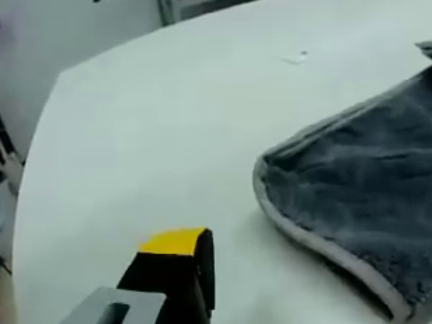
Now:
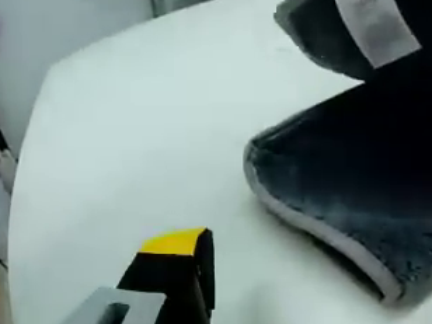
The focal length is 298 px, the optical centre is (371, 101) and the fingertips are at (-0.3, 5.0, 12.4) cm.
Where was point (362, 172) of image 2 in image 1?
[373, 191]
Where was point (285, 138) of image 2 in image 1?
[296, 155]
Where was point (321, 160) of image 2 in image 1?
[333, 180]
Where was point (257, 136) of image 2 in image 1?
[267, 152]
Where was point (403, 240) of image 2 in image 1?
[413, 262]
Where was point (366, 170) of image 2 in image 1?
[377, 190]
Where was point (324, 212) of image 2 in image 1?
[334, 233]
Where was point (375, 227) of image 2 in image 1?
[386, 249]
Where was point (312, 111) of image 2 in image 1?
[324, 129]
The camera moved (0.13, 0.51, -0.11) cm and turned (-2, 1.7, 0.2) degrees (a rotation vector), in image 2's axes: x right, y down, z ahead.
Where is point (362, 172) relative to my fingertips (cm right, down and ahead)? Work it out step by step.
In image 1: (373, 191)
Lens distortion: small
With the camera's turn undone = (373, 191) rotated by (2, -1.7, -0.2) degrees = (364, 180)
Shift in y = 180 - 172 = 8 px, too small to triangulate
Estimated depth ≈ 18.2 cm
Right of the camera = (x - centre x) · depth / focal length = (362 - 371) · 18.2 / 298 = -0.5 cm
Down from the camera = (y - centre y) · depth / focal length = (172 - 101) · 18.2 / 298 = 4.3 cm
From the fingertips = (right, down, depth) - fingertips = (-0.5, 4.3, 18.2) - (-0.3, 5.0, 12.4) = (-0.2, -0.7, 5.8) cm
Between the fingers? no
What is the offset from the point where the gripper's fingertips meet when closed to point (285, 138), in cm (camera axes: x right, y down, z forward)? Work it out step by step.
In image 1: (296, 155)
Lens distortion: small
With the camera's turn undone = (296, 155) rotated by (2, -1.7, -0.2) degrees = (287, 145)
Shift in y = 145 - 138 = 7 px, too small to triangulate
Estimated depth ≈ 20.1 cm
Right of the camera ≈ -6.0 cm
Down from the camera ≈ 2.5 cm
From the fingertips = (right, down, depth) - fingertips = (-6.0, 2.5, 20.1) - (-0.3, 5.0, 12.4) = (-5.7, -2.5, 7.7) cm
Between the fingers? no
